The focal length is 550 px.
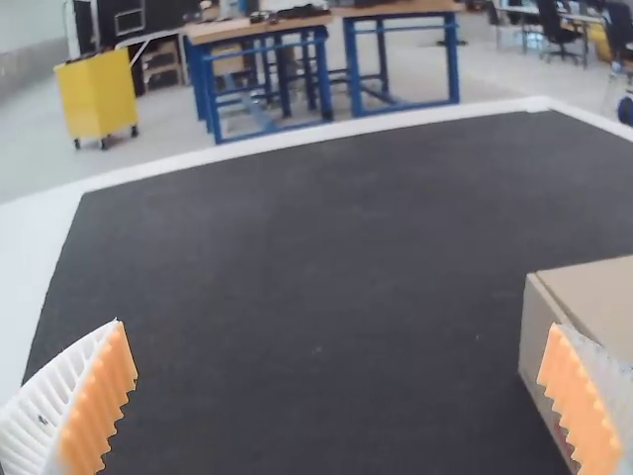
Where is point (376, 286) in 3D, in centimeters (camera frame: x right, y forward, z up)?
(3.4, 53.0, -3.8)

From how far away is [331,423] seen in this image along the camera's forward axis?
369 millimetres

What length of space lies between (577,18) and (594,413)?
24.114 feet

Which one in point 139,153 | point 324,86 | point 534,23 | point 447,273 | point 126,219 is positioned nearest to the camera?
point 447,273

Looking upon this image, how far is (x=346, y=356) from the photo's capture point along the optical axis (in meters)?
0.44

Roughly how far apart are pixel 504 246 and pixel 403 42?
279.68 inches

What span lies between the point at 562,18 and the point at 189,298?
23.427ft

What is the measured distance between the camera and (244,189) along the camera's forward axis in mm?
810

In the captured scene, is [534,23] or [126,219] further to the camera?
[534,23]

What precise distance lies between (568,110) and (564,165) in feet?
1.35

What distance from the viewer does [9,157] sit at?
4.82 m

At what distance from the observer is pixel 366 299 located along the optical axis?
0.51 meters

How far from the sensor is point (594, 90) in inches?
190.01

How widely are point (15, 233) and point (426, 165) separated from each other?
702mm

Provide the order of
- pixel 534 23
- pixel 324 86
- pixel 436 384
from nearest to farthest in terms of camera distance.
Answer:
1. pixel 436 384
2. pixel 324 86
3. pixel 534 23

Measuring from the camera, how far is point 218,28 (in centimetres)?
310.2

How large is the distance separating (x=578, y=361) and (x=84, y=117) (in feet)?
16.59

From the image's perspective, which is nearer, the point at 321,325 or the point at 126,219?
the point at 321,325

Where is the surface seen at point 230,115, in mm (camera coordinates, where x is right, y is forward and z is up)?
(-949, 4511, 1134)

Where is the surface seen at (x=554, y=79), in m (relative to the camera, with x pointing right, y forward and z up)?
(2.322, 5.281, 1.824)

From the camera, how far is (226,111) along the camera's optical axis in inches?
184.25

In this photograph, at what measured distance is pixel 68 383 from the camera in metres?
0.10
